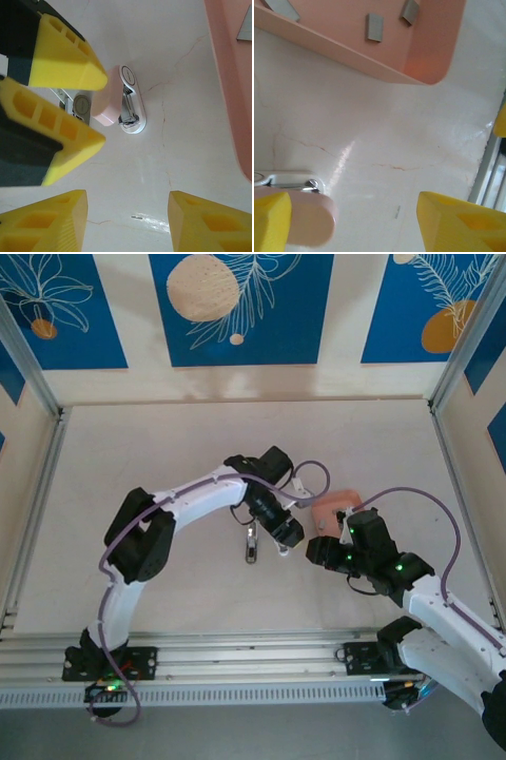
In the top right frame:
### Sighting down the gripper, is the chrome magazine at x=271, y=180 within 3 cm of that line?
No.

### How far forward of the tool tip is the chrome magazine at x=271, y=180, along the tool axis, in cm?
3.2 cm.

